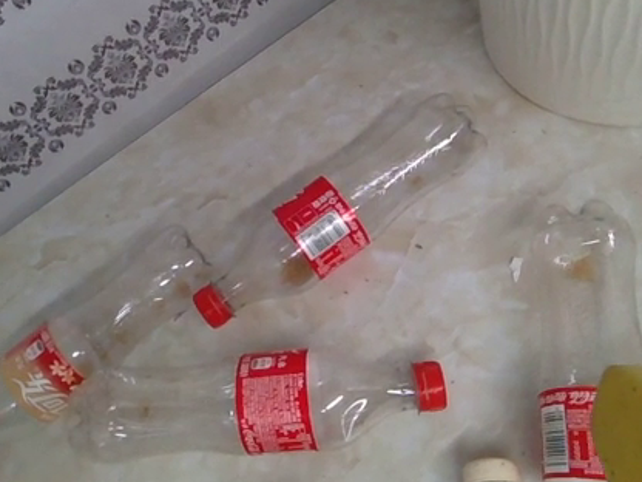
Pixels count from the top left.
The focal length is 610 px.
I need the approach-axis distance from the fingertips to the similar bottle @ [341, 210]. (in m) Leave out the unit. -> 0.297
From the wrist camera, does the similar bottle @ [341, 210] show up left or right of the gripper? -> right
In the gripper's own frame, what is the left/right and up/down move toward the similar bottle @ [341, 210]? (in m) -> 0.035 right, 0.138 down
